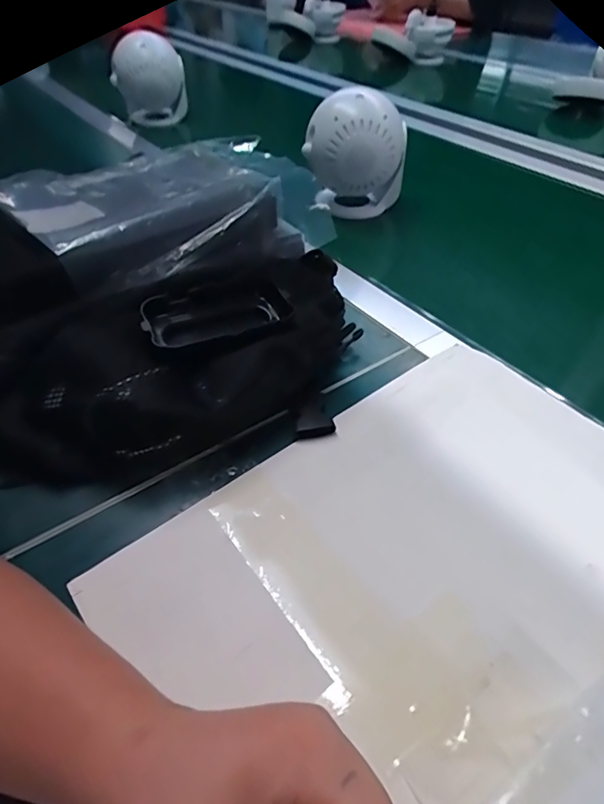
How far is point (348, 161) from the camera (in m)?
0.554
